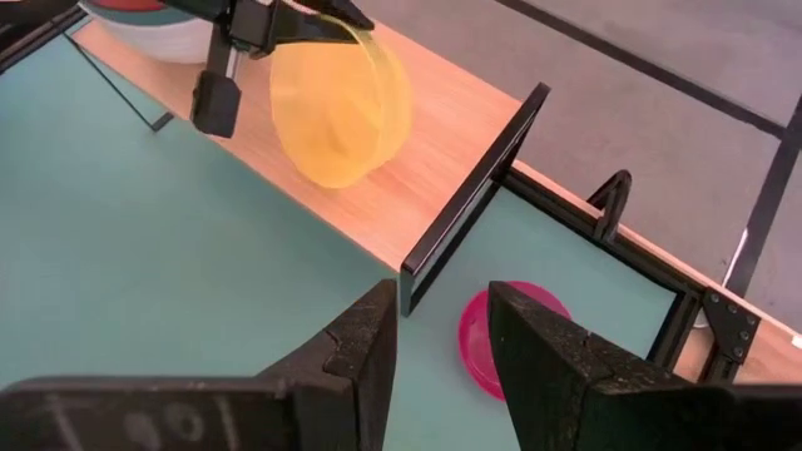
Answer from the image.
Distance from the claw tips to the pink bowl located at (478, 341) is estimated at 34.7 centimetres.
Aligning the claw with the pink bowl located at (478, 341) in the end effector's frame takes 6.6 centimetres right and 21.0 centimetres down.
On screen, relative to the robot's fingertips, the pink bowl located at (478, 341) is lower.
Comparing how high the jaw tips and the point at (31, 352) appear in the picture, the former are higher.
